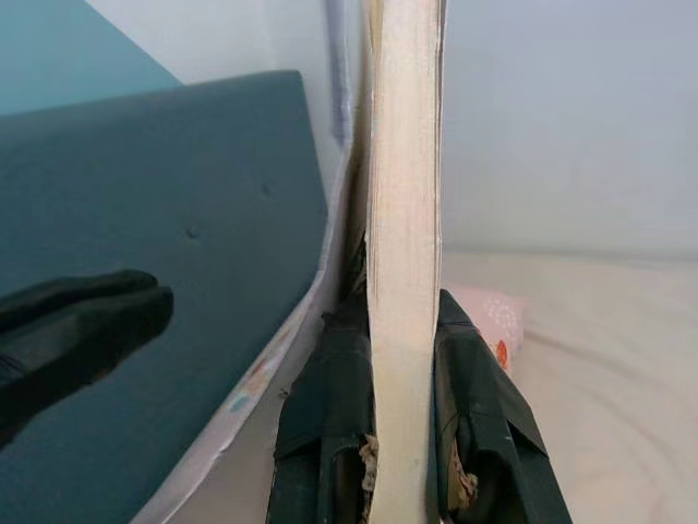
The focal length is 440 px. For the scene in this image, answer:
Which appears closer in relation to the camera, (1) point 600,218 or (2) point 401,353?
(2) point 401,353

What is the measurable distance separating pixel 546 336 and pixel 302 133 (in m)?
0.602

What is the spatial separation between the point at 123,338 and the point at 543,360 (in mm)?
637

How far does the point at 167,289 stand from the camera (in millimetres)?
151

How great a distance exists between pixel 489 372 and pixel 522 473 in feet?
0.048

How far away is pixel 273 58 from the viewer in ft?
2.966

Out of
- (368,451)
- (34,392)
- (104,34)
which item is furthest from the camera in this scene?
(104,34)

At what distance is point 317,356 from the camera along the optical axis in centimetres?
7.1

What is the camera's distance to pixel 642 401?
0.558 meters

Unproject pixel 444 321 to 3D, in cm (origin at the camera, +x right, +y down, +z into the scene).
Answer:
(1.7, 1.1, 7.9)

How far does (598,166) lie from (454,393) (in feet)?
2.884

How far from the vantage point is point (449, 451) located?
0.064 meters

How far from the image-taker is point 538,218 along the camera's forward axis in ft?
2.867

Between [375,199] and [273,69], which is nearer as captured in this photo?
[375,199]

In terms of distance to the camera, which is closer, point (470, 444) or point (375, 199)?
point (470, 444)

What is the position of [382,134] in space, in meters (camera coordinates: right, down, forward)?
(0.007, -0.023, 0.084)

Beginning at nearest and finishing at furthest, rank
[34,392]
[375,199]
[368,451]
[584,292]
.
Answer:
1. [368,451]
2. [375,199]
3. [34,392]
4. [584,292]

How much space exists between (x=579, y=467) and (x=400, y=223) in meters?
0.543

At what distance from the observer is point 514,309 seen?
607mm

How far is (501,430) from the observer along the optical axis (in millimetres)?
62

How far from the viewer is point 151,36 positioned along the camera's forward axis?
698mm

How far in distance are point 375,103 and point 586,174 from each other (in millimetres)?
858

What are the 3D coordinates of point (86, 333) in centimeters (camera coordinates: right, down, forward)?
(-7.3, 2.1, 12.3)
